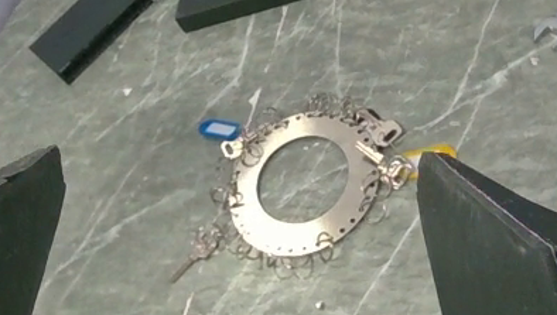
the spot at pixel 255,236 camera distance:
53.3 centimetres
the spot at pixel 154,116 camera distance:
66.6 centimetres
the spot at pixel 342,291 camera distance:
47.8 centimetres
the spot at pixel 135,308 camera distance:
54.8 centimetres
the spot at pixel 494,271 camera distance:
10.3 centimetres
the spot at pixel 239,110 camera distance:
62.0 centimetres
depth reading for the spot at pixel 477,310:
11.2 centimetres
